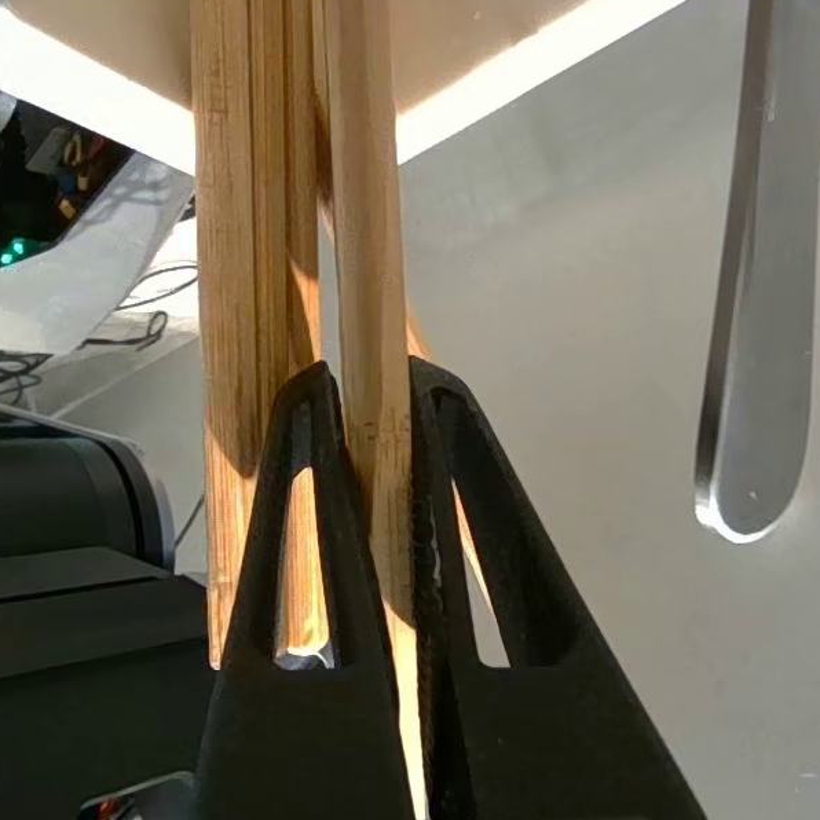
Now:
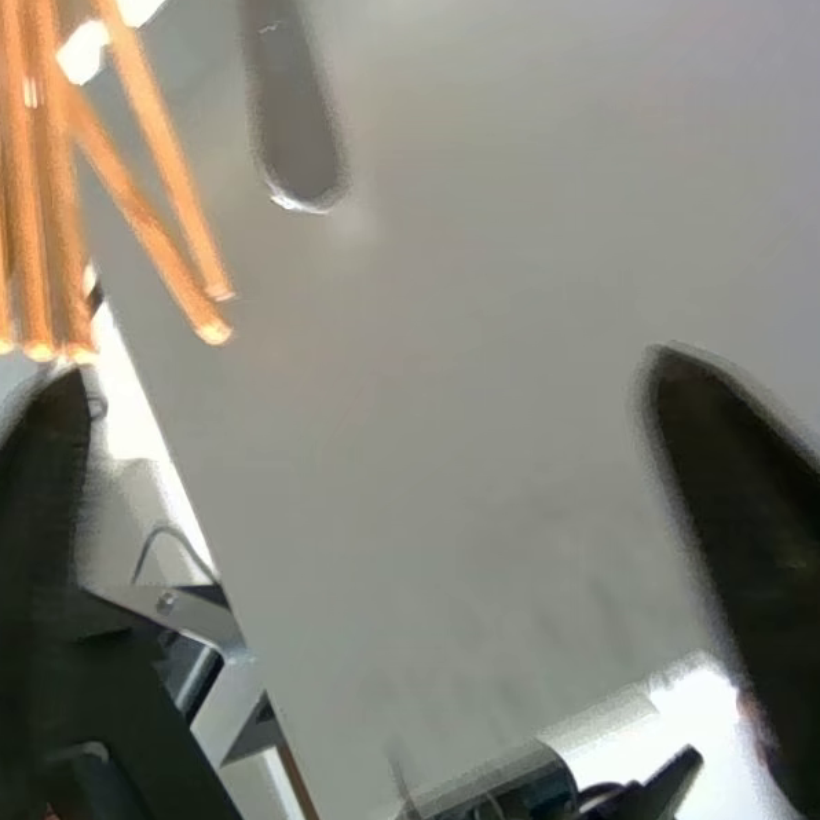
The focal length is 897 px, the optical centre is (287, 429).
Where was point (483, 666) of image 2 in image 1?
out of view
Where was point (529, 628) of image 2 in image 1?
out of view
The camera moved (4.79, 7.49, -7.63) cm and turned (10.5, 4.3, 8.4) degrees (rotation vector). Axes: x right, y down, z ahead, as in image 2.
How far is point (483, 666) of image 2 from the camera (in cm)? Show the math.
In image 1: out of view, so can't triangulate
Estimated depth ~ 18.8 cm
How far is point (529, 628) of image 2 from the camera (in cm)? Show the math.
In image 1: out of view, so can't triangulate
Estimated depth ~ 17.6 cm
